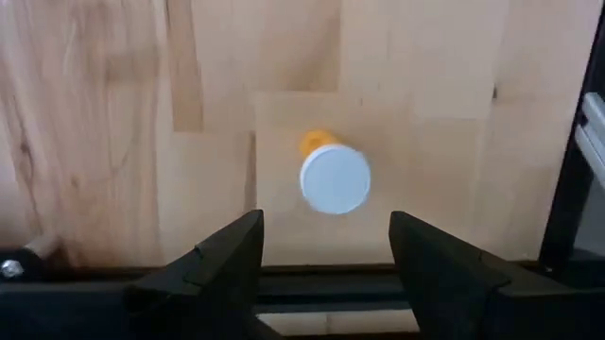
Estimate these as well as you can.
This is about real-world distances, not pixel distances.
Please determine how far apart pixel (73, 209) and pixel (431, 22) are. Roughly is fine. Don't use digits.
Twenty-two centimetres

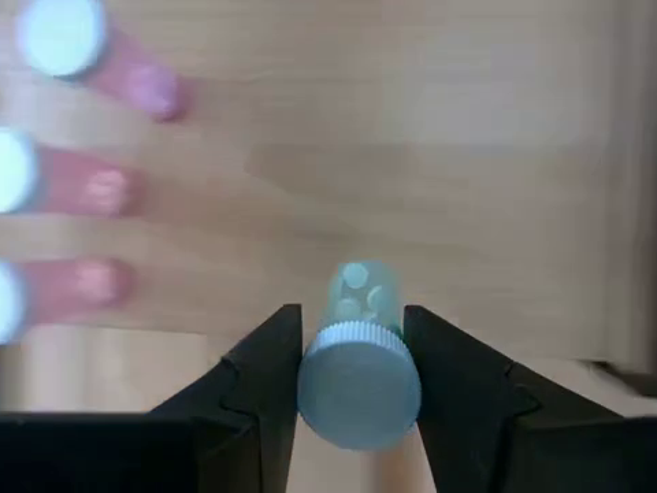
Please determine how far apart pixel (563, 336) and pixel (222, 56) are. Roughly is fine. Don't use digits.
Seventeen centimetres

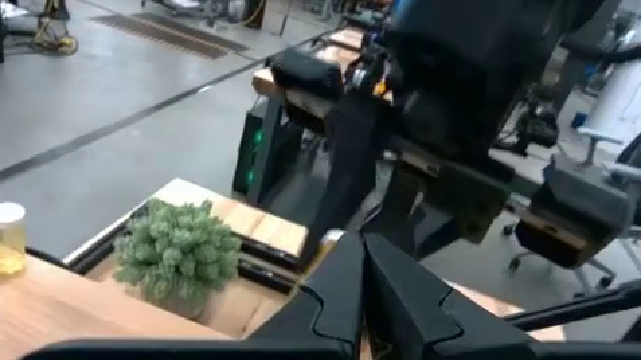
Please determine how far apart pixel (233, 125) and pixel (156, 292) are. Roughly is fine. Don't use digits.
Two hundred seventy-one centimetres

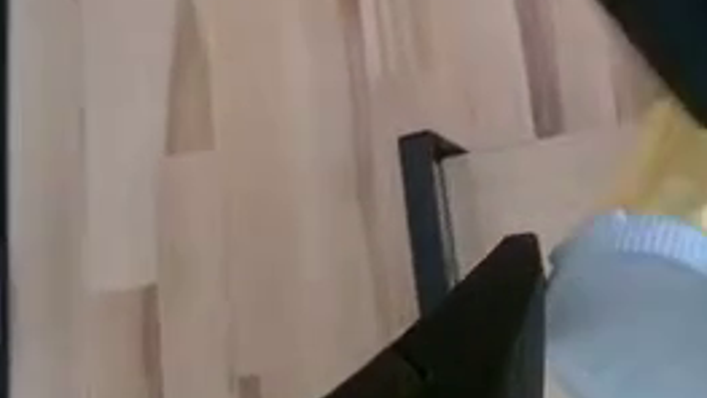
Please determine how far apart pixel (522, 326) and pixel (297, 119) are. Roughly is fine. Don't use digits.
Forty-three centimetres

